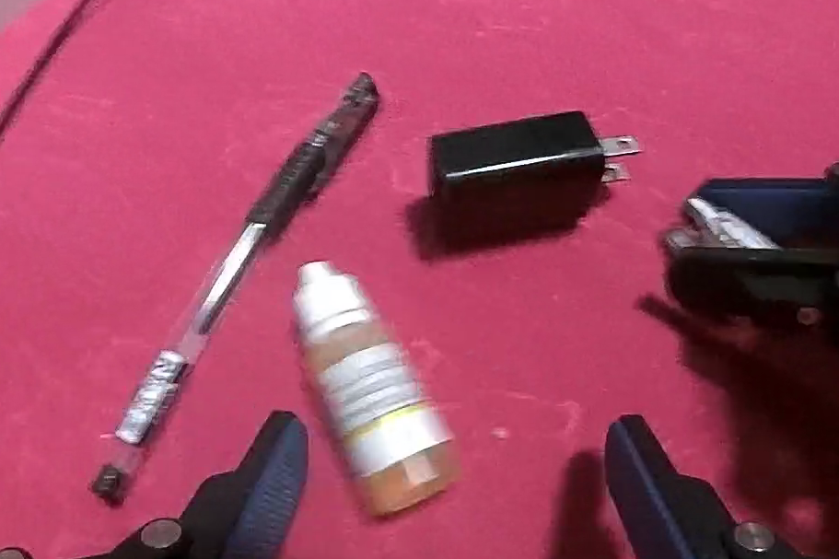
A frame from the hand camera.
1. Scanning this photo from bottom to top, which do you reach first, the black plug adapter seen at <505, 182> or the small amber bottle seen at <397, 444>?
The small amber bottle
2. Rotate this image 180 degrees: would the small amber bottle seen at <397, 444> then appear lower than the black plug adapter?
No
